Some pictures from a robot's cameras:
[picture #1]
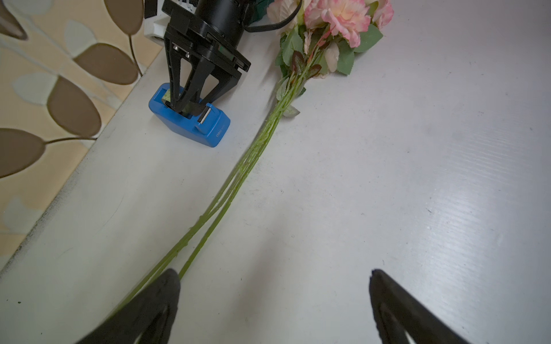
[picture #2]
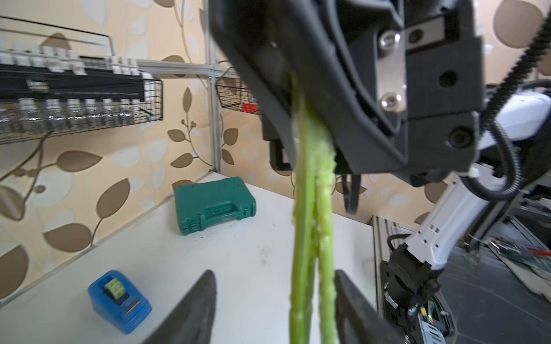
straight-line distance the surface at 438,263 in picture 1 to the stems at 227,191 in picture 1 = 25 cm
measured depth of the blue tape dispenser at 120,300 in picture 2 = 37 cm
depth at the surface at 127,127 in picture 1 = 36 cm
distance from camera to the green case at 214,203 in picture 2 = 62 cm
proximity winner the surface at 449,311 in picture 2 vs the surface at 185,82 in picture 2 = the surface at 449,311 in picture 2
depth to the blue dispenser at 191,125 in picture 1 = 28 cm
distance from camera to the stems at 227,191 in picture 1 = 27 cm
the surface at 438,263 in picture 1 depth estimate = 19 cm
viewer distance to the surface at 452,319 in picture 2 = 44 cm
